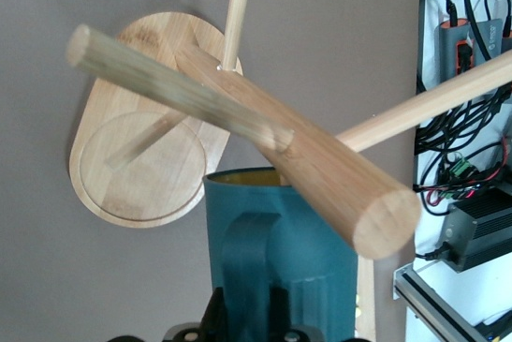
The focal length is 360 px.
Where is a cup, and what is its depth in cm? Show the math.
Pixel: (321, 276)
Edges: (214, 288), (356, 277)
Size in the image = sqrt((356 - 214)^2 + (288 - 277)^2) = 142 px
True size ≈ 7.0 cm
Depth = focal length * true size / size in the image = 360 * 7.0 / 142 = 17.7 cm
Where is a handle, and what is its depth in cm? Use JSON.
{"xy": [247, 262], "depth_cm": 13.7}
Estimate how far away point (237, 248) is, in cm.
13.7
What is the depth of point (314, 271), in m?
0.16
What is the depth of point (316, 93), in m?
0.41
